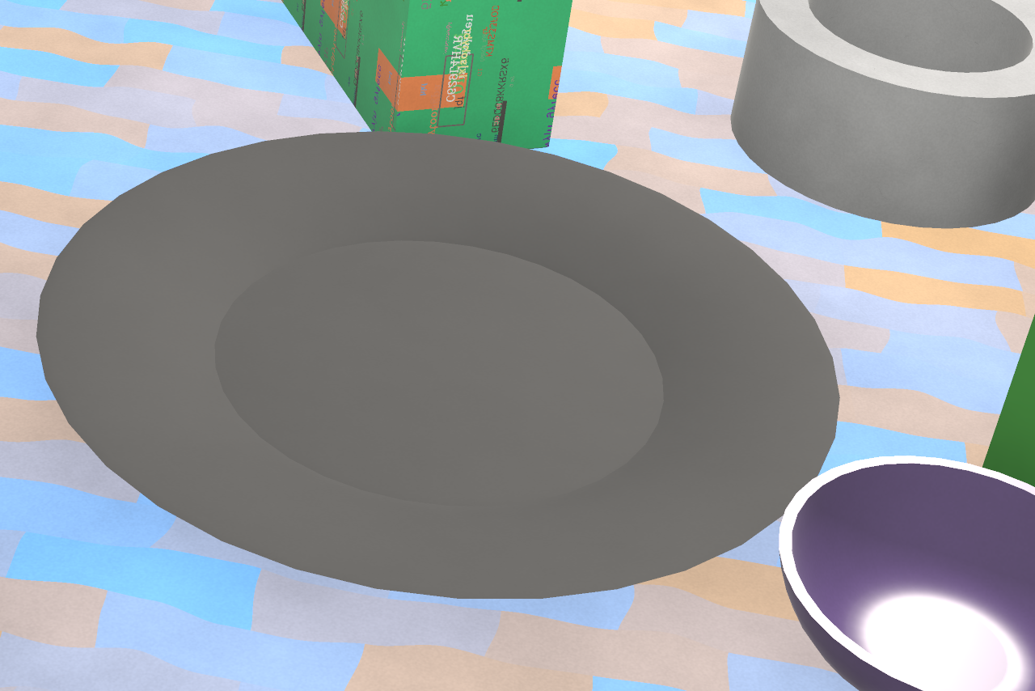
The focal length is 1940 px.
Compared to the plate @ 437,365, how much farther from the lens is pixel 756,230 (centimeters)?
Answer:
9.1 cm
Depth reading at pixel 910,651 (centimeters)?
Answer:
45.4 cm
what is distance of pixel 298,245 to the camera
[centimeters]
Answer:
56.1 cm
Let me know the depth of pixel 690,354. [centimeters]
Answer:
53.8 cm
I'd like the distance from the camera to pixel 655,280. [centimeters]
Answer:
56.3 cm
